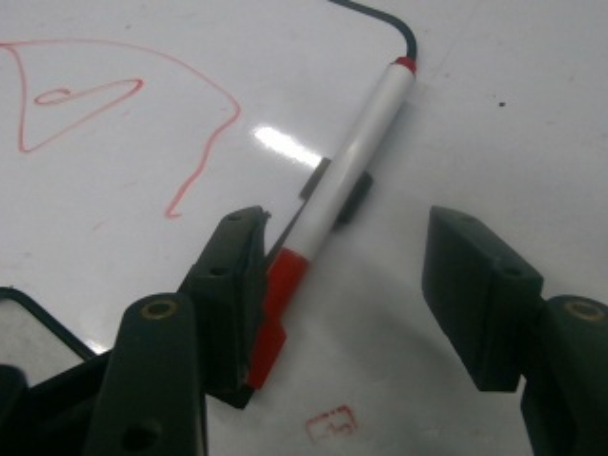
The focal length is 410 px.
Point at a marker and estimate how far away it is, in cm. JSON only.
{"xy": [303, 242], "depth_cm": 12.5}
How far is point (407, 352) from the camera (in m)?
0.12
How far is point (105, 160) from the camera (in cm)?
15.3
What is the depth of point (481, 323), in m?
0.08
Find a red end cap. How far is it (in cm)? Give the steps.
Location: (289, 266)
Edge pixels: (253, 385), (293, 251)
Size in pixels = sqrt((293 - 253)^2 + (385 - 251)^2) = 140 px
True size ≈ 4.0 cm
Depth = focal length * true size / size in pixels = 410 * 4.0 / 140 = 11.7 cm
